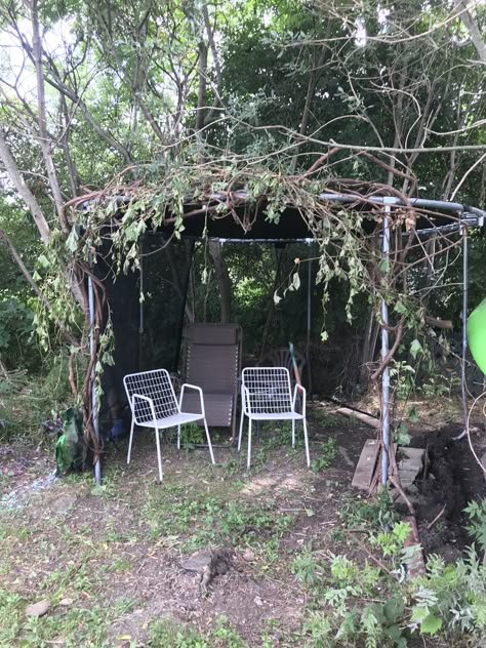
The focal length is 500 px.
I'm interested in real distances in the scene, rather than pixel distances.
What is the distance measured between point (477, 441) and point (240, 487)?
2.56 meters

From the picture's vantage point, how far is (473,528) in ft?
8.27

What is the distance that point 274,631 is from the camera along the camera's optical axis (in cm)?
217

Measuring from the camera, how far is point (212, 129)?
19.0ft

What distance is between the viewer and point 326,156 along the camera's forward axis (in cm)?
271

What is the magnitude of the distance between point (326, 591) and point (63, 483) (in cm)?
213

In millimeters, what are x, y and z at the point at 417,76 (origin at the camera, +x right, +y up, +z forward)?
(1800, 2550, 5133)

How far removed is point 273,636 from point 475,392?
200 inches

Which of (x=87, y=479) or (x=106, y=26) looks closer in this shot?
(x=87, y=479)

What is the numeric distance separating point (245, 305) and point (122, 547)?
4550mm

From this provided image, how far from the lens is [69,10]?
4.49 meters

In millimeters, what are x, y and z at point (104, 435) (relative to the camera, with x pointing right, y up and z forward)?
(-1136, -909, 4074)

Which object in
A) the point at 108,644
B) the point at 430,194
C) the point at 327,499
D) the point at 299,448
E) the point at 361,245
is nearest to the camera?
the point at 108,644

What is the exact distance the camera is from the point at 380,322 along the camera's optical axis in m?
3.05

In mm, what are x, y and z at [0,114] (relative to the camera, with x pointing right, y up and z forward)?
(-2674, 2312, 5496)

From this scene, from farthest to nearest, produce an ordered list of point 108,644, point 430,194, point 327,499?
point 430,194 > point 327,499 > point 108,644

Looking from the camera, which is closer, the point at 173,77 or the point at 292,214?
the point at 292,214

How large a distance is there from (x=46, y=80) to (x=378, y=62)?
10.5 feet

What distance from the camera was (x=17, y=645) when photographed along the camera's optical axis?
6.87 ft

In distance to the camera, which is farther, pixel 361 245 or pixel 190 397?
pixel 190 397

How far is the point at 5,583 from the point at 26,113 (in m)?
4.44

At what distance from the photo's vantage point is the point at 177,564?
8.69 feet

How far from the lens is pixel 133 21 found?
15.0 ft
